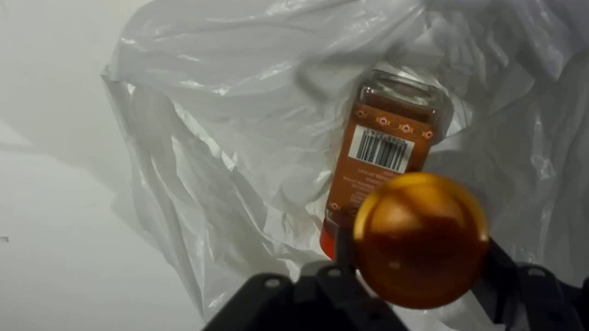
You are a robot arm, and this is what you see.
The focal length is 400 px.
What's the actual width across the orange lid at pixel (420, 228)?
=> About 4.9 cm.
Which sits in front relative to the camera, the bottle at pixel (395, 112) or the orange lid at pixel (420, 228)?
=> The orange lid is nearer.
